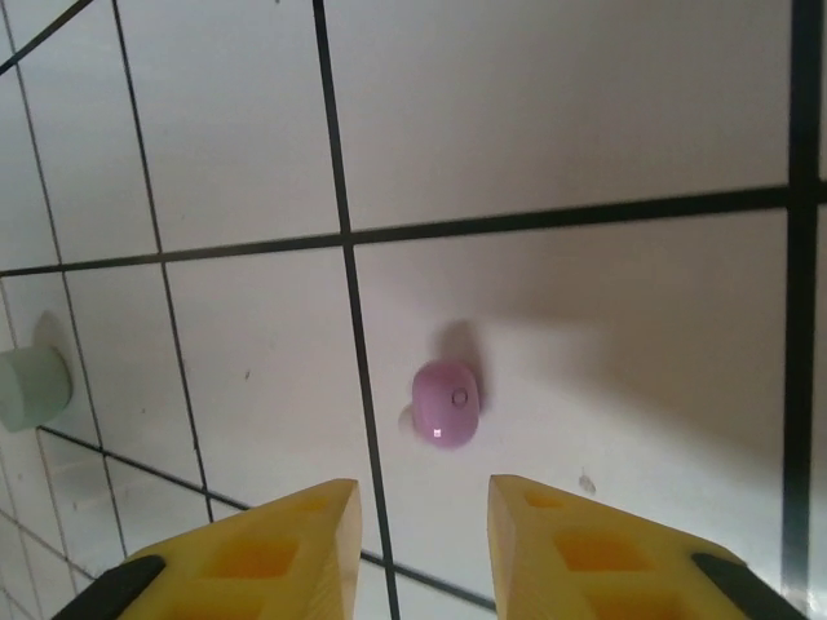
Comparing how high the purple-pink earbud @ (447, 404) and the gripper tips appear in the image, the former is higher.
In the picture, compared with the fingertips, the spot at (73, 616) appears lower.
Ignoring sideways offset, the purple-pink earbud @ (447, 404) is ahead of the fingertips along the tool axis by 2.6 cm.
